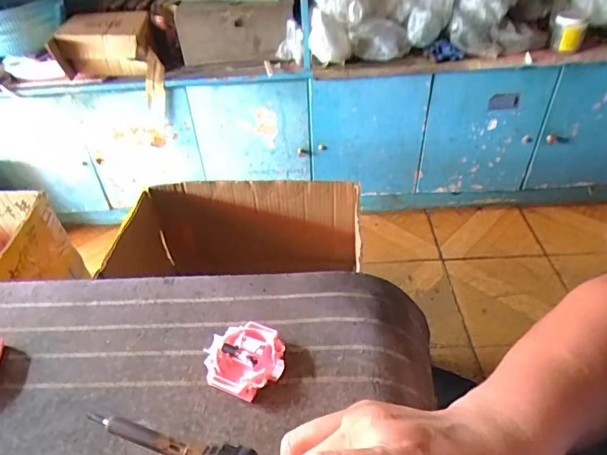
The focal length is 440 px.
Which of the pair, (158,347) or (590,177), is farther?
(590,177)

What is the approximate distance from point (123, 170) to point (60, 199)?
0.875 feet

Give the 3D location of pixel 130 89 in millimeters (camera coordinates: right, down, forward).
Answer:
(-467, -373, 1193)

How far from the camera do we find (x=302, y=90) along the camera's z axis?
120.6 cm

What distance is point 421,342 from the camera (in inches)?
14.22

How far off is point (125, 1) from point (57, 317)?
133.5cm

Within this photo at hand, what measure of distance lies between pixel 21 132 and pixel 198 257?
31.25 inches

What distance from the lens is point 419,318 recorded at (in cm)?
38.4

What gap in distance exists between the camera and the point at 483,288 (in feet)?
4.002

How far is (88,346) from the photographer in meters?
0.334

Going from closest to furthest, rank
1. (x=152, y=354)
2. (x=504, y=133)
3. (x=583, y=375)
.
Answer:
(x=583, y=375) → (x=152, y=354) → (x=504, y=133)

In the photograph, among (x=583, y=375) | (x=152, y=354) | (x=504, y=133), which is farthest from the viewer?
(x=504, y=133)

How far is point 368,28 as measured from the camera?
1.153 metres

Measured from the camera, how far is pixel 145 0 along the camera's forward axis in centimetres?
126.6

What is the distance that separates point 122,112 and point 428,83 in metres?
0.864

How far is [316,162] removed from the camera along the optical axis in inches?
53.40

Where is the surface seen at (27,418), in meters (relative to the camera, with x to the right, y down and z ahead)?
(-0.184, 0.127, 0.293)

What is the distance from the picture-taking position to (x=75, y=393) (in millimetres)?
304

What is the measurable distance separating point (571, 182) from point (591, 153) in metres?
0.107

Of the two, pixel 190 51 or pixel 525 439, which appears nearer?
pixel 525 439

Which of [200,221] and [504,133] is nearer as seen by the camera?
[200,221]

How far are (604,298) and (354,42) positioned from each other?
1009 millimetres

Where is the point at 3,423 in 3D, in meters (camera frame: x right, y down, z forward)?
(-0.198, 0.129, 0.292)
